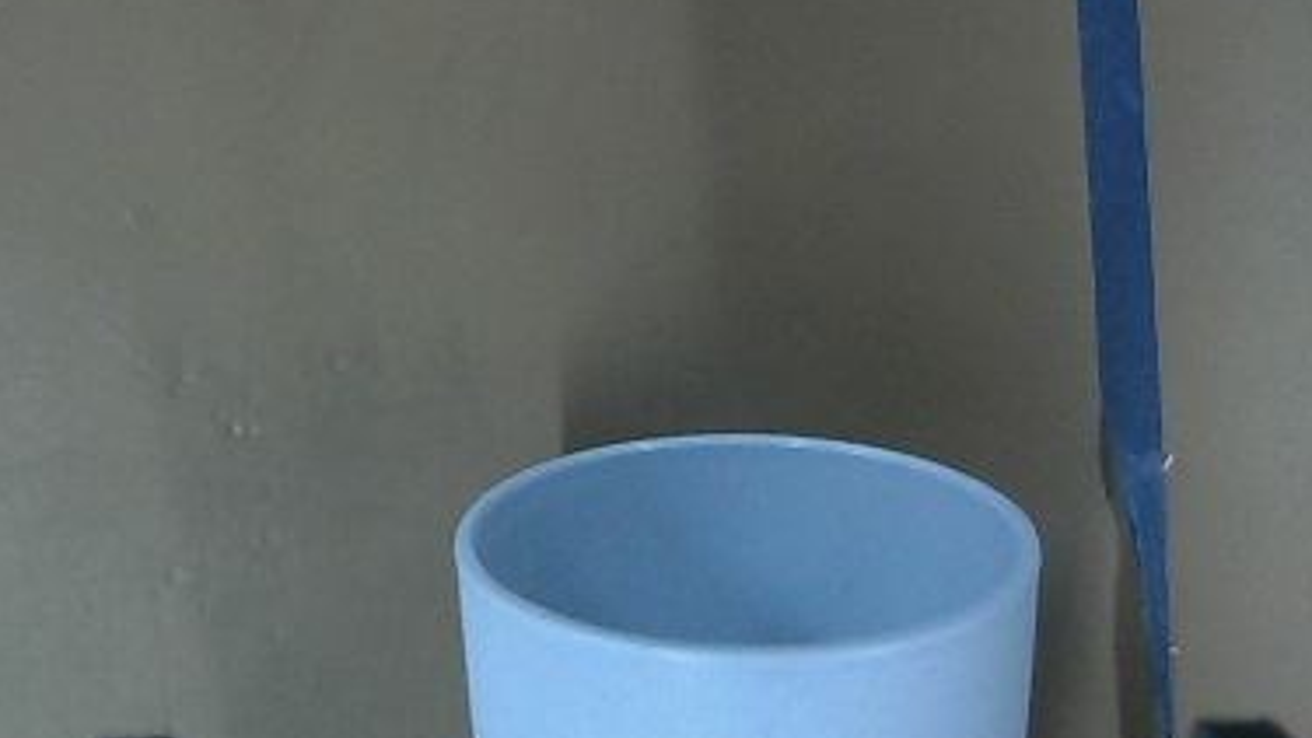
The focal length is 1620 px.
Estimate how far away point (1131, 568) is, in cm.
26.8
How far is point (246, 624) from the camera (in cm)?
25.9
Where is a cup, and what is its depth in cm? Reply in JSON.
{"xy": [673, 568], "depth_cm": 25.7}
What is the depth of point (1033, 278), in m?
0.263
